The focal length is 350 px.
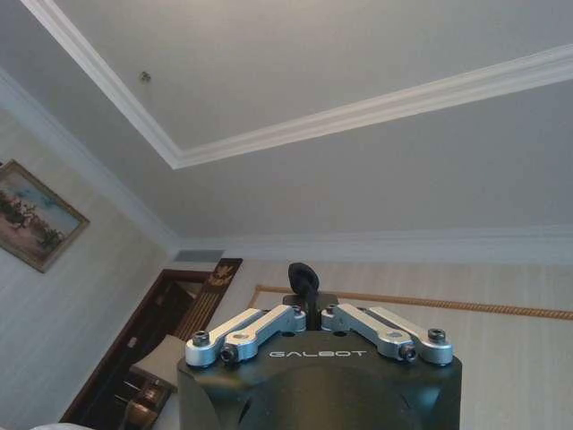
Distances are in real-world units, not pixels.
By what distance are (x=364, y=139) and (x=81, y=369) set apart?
3.26 m

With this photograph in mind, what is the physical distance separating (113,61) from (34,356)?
252.0 centimetres

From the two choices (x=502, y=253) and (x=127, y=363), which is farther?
(x=127, y=363)

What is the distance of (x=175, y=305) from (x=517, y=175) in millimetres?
3367

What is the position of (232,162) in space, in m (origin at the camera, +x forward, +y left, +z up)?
(2.703, 0.429, 0.439)

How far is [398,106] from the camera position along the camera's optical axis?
1909mm

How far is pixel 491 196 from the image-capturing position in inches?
81.54

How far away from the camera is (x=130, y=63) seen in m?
2.44

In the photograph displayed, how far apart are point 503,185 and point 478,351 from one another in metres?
0.93

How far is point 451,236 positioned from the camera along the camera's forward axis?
2.40m

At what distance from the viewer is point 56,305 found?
314.6cm

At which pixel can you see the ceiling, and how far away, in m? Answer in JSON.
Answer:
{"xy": [358, 63], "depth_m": 1.865}

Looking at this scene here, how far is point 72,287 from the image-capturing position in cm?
326.1

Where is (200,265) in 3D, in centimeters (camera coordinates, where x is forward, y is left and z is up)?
(369.6, 92.5, -47.7)

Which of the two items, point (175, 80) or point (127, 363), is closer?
point (175, 80)

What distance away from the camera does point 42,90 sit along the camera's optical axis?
2859 mm

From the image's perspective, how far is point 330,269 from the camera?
277.3 cm

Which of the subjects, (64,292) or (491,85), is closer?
(491,85)
